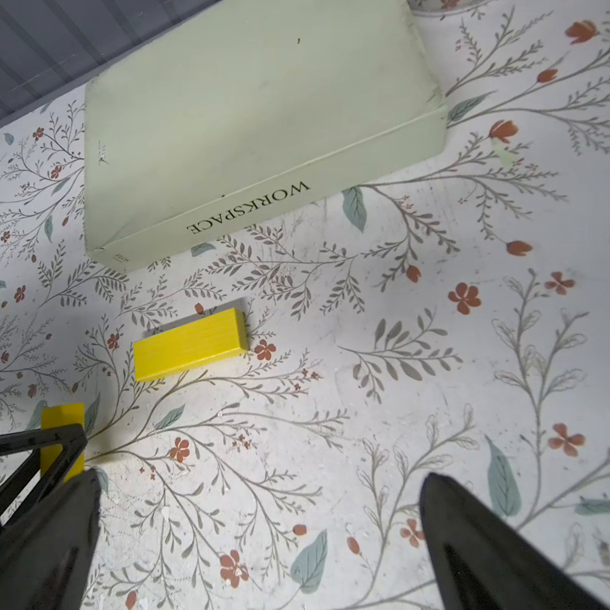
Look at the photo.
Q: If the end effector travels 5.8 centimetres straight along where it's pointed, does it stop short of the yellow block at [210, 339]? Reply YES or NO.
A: YES
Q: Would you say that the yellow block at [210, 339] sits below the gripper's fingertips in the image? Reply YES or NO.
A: NO.
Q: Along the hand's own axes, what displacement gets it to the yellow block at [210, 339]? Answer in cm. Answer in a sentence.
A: Move the gripper 4.0 centimetres left, 4.4 centimetres down and 14.2 centimetres forward.
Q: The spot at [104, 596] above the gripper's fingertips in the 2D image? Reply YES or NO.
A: NO.
